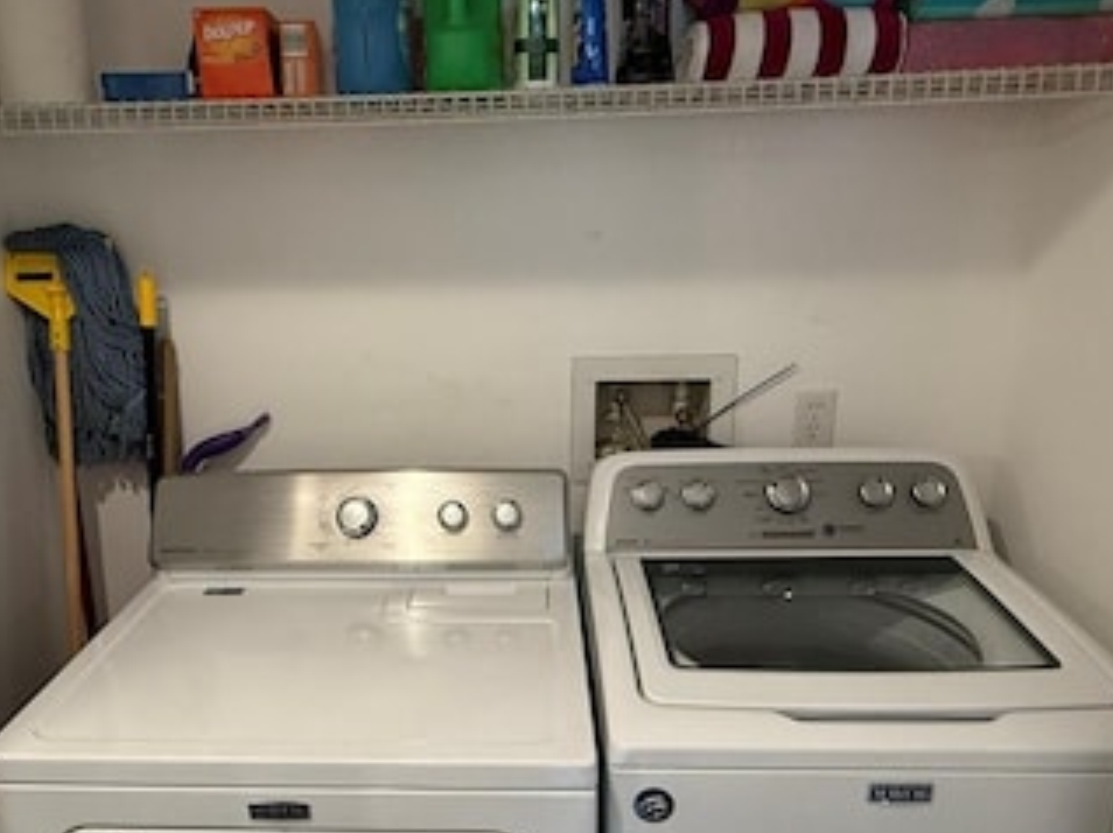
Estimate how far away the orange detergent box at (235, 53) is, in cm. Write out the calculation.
Edge pixels: (234, 5), (234, 100)
Actual size ≈ 16.4 cm
Apparent size = 100 − 5 = 95 px
Focal length ≈ 940 px
Depth = focal length × actual size / apparent size = 940 × 16.4 / 95 = 162.3 cm
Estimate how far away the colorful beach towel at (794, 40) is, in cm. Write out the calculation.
Edge pixels: (681, 47), (906, 42)
Actual size ≈ 37.2 cm
Apparent size = √((906 − 681)² + (47 − 42)²) = 225 px
Depth = focal length × actual size / apparent size = 940 × 37.2 / 225 = 155.4 cm
